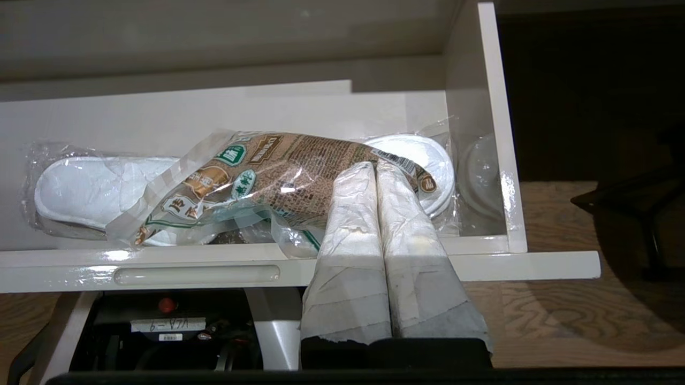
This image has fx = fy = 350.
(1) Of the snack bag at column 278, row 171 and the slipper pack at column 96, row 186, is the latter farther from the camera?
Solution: Yes
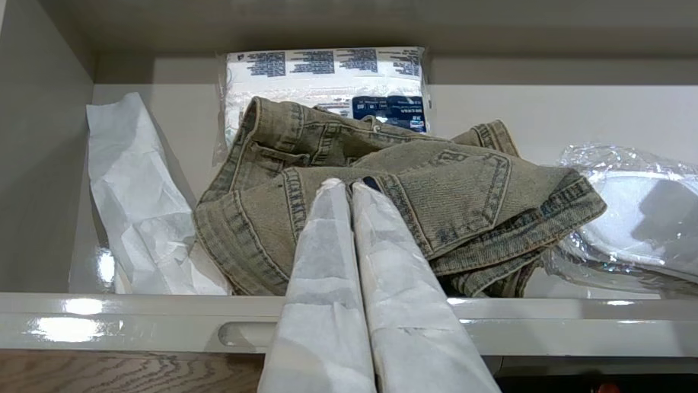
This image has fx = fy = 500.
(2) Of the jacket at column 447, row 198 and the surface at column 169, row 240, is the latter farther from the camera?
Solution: Yes
